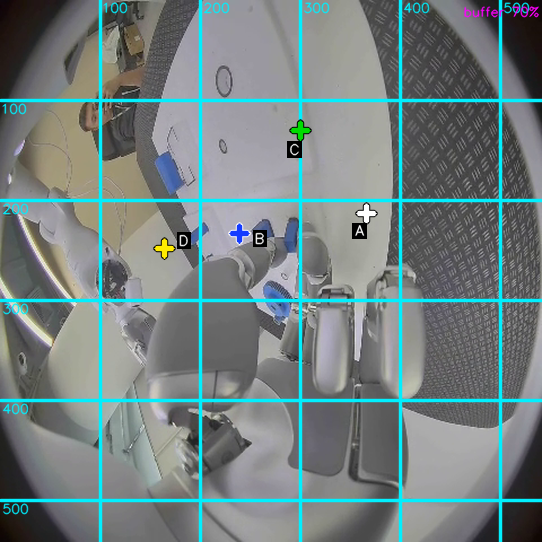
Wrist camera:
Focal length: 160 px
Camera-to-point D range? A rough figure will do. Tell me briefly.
About 123 centimetres from the camera.
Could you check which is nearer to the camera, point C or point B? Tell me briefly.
Going with point C.
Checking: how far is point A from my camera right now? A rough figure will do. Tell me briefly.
Its depth is about 9 centimetres.
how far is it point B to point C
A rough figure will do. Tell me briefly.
Best guess: 14 centimetres.
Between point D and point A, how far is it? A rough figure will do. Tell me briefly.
That's roughly 159 centimetres.
